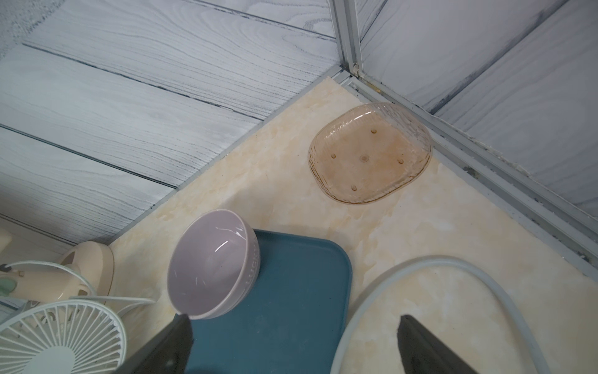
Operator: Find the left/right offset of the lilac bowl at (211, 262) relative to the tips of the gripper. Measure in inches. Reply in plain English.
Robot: My estimate is 4.5in to the left.
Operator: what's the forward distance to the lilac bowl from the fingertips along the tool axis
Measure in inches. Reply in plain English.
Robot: 5.8in along the approach axis.
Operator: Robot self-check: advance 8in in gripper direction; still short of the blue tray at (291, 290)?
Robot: no
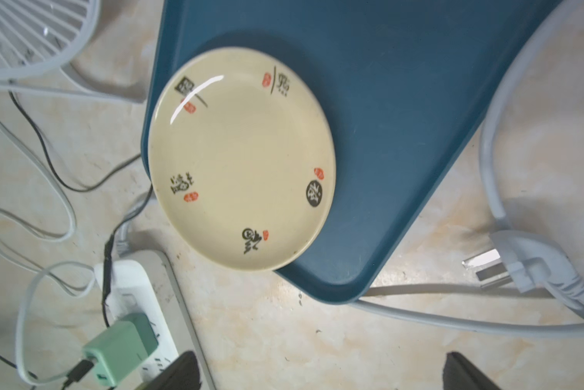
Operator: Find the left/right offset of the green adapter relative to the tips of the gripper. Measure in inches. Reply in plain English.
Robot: My estimate is 7.3in to the left.
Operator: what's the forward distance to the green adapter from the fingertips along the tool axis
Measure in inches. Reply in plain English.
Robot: 3.7in along the approach axis.
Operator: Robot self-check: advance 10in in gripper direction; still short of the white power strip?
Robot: no
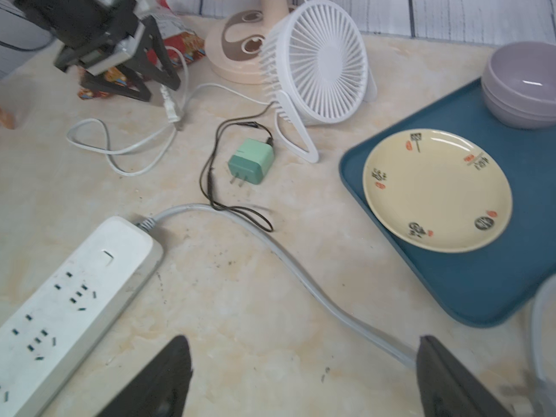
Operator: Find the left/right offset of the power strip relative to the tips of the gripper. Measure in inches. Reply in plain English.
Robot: My estimate is 9.0in to the left.
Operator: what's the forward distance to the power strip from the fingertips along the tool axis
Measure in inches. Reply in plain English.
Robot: 4.2in along the approach axis.
